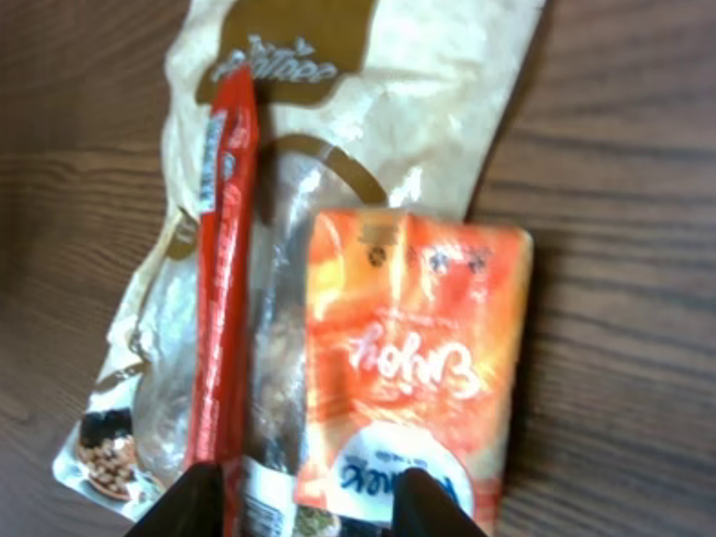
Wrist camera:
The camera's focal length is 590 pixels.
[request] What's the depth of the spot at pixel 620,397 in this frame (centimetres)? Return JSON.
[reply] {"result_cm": 13.9}
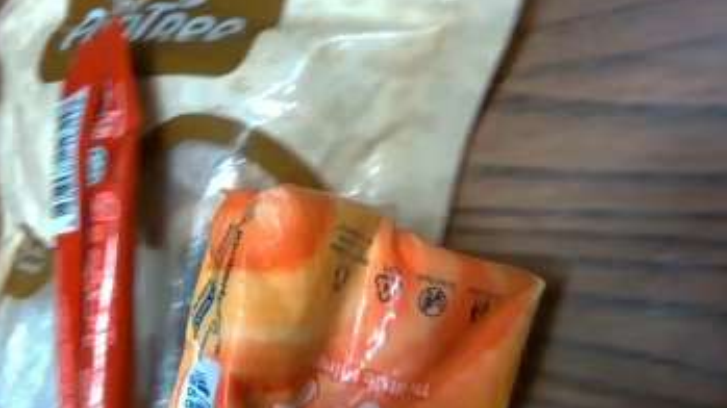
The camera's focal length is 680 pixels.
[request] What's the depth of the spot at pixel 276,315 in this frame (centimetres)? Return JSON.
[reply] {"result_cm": 9.5}
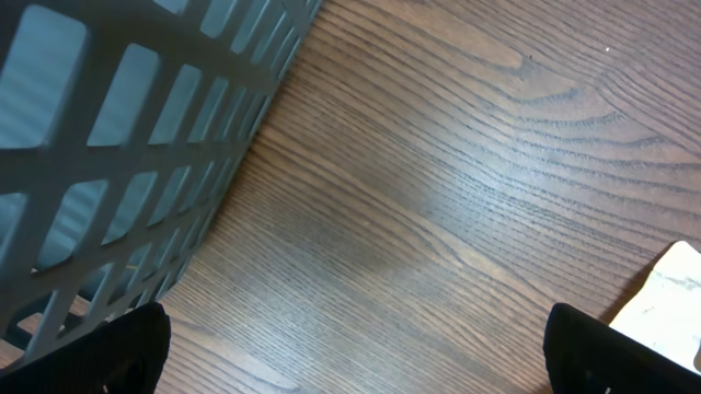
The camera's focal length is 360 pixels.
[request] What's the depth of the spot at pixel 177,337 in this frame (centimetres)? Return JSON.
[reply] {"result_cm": 27.9}
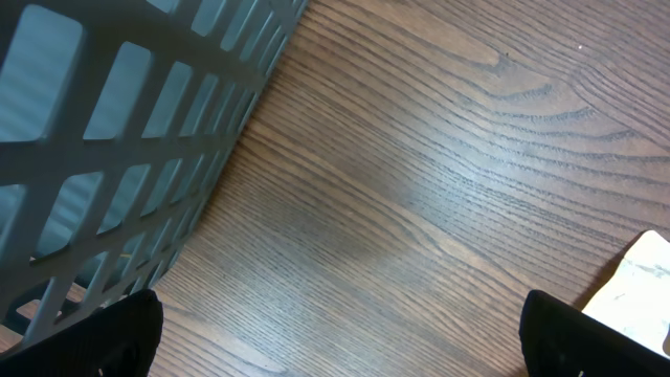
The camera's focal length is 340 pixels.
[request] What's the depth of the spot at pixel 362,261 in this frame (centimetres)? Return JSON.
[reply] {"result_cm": 25.5}
